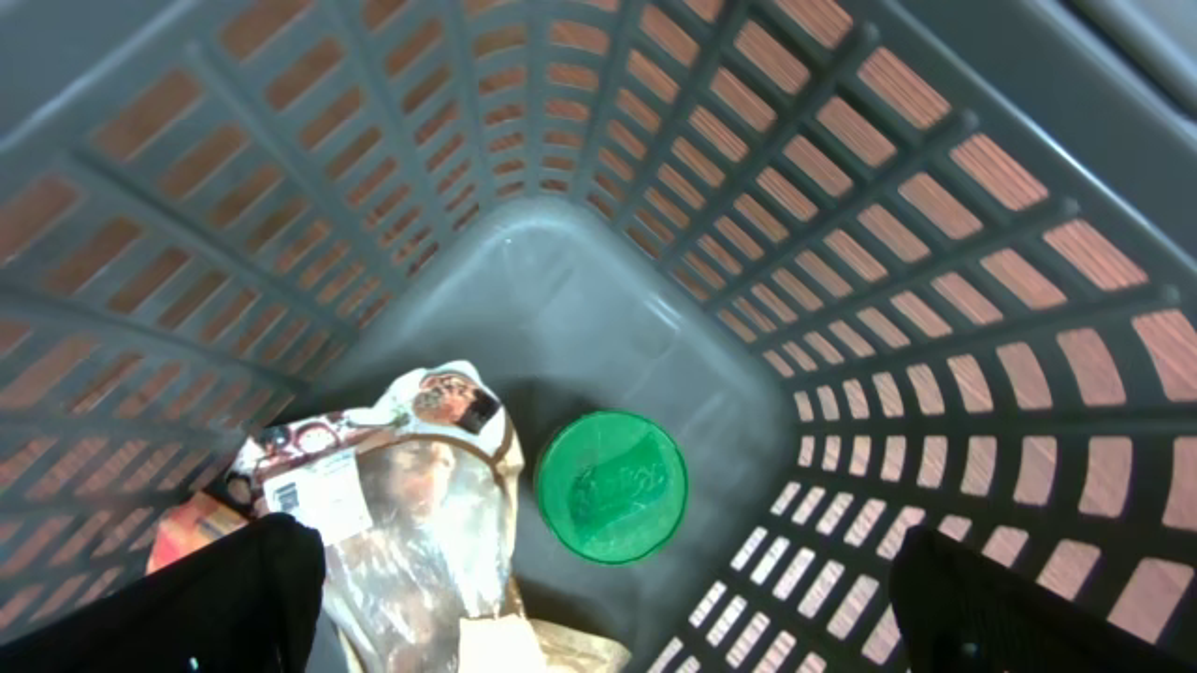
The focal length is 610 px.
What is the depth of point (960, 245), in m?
0.20
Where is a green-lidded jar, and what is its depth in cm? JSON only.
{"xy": [612, 485], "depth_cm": 26.1}
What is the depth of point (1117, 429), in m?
0.18
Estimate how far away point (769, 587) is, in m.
0.29
